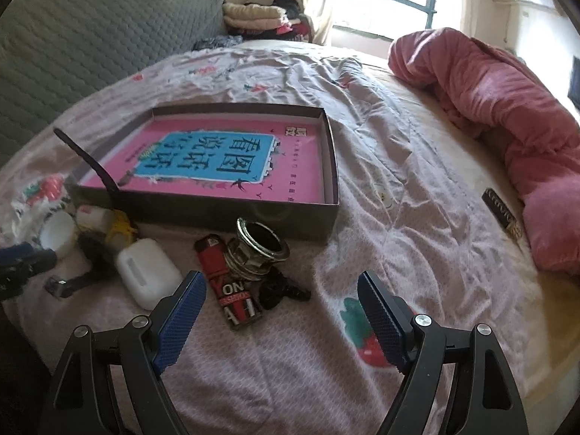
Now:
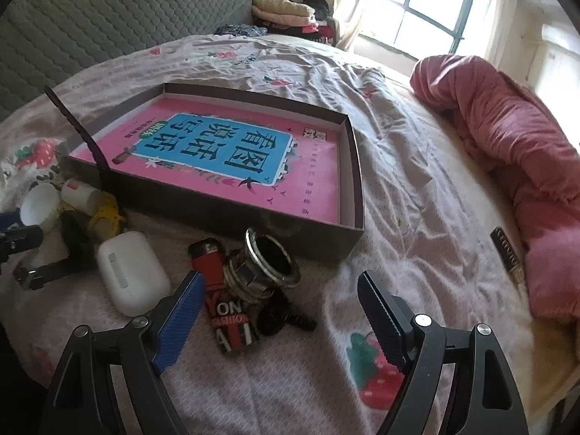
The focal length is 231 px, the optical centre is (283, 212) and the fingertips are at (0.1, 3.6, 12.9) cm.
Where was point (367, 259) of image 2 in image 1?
[349, 230]
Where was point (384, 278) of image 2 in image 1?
[368, 246]
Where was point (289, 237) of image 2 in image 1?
[278, 223]
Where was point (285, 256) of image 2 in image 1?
[275, 237]
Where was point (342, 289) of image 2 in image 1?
[331, 260]
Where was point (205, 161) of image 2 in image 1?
[200, 171]
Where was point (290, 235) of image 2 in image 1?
[279, 221]
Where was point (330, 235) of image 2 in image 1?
[314, 215]
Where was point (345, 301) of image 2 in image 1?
[334, 269]
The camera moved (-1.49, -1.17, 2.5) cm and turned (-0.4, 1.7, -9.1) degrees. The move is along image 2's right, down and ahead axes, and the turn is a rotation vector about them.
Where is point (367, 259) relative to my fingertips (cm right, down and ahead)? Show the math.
Same point in image 1: (349, 230)
Lens distortion: too large to triangulate
Depth by eye ≈ 15.4 cm
Right of the camera ≈ 5.9 cm
Down from the camera ≈ 3.3 cm
From the fingertips = (right, down, depth) − fingertips = (5.9, 3.3, 15.4) − (0.1, 3.6, 12.9) = (5.8, -0.3, 2.5) cm
Would closing now pinch that exact spot? no
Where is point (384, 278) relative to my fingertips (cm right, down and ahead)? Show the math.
Same point in image 1: (368, 246)
Lens distortion: too large to triangulate
Depth by eye ≈ 14.6 cm
Right of the camera ≈ 7.0 cm
Down from the camera ≈ 4.6 cm
From the fingertips = (right, down, depth) − fingertips = (7.0, 4.6, 14.6) − (0.1, 3.6, 12.9) = (6.9, 1.0, 1.7) cm
Would closing now pinch that exact spot? no
